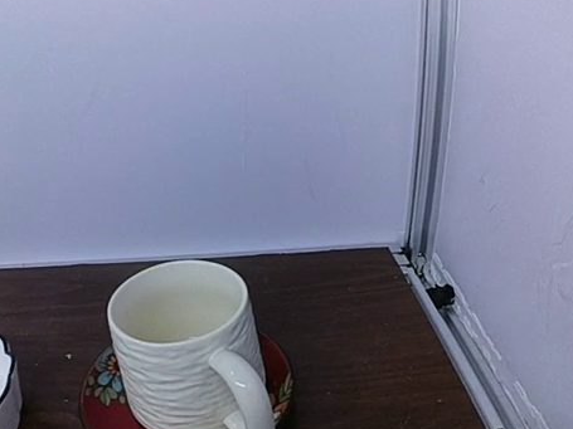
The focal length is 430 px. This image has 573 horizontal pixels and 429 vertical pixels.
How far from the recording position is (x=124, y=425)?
10.11 inches

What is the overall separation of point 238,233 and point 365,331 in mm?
210

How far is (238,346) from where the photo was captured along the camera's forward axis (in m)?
0.24

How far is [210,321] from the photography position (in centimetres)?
27.9

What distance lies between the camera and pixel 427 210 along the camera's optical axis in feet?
1.63

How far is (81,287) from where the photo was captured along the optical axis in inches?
16.98

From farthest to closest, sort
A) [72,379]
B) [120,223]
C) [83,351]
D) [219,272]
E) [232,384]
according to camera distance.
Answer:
[120,223]
[83,351]
[72,379]
[219,272]
[232,384]

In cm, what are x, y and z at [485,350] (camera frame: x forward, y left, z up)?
(36.3, -19.0, -12.9)

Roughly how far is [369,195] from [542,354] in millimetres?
279

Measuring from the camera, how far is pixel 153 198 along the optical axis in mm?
484

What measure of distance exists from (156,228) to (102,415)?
0.885 feet

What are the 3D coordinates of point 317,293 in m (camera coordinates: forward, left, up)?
(0.420, -0.031, -0.079)

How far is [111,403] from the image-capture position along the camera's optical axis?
27.5 centimetres

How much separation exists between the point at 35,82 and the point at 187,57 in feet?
0.60

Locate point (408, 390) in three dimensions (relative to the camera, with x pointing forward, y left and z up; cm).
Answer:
(29.5, -9.2, -13.3)

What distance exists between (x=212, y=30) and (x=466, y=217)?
333 mm

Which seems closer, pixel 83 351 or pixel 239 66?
pixel 83 351

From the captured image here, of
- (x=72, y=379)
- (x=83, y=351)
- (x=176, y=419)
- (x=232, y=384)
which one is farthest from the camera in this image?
(x=83, y=351)

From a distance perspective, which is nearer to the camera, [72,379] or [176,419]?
[176,419]

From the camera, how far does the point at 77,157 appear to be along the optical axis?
457 mm

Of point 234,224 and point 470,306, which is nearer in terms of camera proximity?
point 470,306

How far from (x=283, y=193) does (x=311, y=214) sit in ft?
0.14

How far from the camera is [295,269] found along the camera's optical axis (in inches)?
18.15
